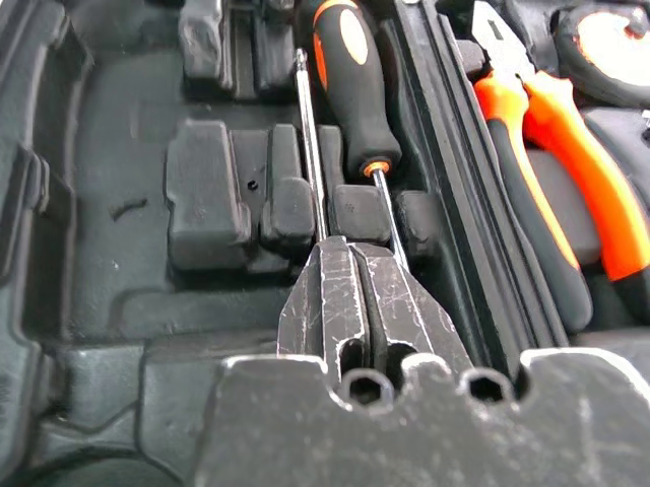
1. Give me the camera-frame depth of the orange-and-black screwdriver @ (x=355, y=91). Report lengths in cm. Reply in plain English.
Measured from the camera, the orange-and-black screwdriver @ (x=355, y=91) is 14.5 centimetres away.
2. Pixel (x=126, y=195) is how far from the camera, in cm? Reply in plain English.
Relative to the camera, pixel (x=126, y=195) sits at a depth of 12.9 centimetres.
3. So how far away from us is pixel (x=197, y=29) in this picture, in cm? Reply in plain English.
From the lens, pixel (x=197, y=29) is about 14.7 centimetres away.
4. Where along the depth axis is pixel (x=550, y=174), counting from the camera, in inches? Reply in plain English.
In this image, the depth of pixel (x=550, y=174) is roughly 5.9 inches.
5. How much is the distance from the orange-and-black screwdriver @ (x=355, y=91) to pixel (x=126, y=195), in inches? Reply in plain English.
In the real scene, the orange-and-black screwdriver @ (x=355, y=91) and pixel (x=126, y=195) are separated by 3.4 inches, point to point.
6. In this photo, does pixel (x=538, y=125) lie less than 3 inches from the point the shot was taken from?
No
